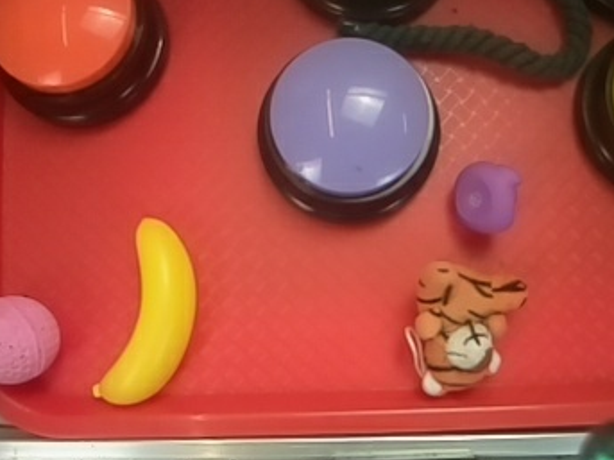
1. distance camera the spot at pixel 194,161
30.4 centimeters
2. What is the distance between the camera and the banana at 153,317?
27.0 centimeters
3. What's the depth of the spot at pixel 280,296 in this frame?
29.0 centimeters
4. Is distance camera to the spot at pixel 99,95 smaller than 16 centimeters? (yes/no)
no
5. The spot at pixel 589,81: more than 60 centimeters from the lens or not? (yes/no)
no
